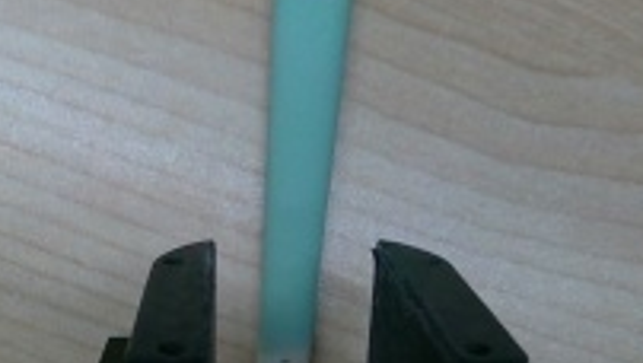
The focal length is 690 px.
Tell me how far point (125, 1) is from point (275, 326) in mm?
69

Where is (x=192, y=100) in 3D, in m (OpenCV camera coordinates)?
(-0.025, -0.015, 0.133)

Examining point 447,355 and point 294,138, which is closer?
point 447,355

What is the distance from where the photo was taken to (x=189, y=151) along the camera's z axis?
0.13 metres

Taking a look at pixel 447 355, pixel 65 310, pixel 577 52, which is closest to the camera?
pixel 447 355

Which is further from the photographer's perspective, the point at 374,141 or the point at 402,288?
the point at 374,141

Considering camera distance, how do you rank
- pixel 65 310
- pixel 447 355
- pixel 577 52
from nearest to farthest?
pixel 447 355 → pixel 65 310 → pixel 577 52

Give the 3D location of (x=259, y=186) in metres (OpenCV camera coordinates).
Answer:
(-0.012, 0.001, 0.131)

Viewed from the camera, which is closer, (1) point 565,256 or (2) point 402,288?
(2) point 402,288

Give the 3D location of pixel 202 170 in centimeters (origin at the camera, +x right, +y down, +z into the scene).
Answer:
(-2.3, -0.2, 13.0)

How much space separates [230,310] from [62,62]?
0.06 m

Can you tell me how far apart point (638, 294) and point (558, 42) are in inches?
1.98

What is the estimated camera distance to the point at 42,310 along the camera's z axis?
0.12 m

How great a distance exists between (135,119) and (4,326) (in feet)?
0.15

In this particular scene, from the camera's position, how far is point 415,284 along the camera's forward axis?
88 mm

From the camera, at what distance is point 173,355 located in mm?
72

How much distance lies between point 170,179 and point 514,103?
0.07 metres

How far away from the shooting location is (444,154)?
136mm

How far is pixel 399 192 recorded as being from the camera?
0.13 m

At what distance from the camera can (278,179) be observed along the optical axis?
129 mm

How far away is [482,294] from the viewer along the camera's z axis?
0.13m

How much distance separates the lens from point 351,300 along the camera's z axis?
0.13m

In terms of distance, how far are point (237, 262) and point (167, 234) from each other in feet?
0.05
